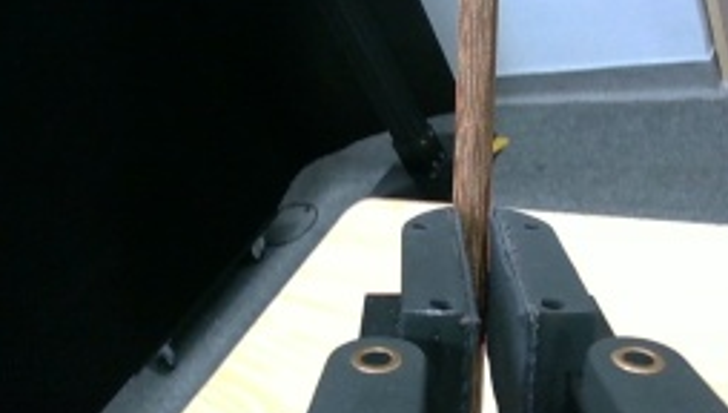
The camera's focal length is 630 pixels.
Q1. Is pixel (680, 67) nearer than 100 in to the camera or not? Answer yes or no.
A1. yes

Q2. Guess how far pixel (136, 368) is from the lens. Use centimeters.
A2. 150.2 cm

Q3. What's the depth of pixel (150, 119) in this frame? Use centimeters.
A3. 143.2 cm

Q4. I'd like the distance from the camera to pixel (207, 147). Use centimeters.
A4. 155.1 cm

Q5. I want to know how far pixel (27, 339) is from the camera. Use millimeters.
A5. 1304 mm

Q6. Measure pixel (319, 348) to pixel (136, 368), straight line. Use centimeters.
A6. 112.7 cm

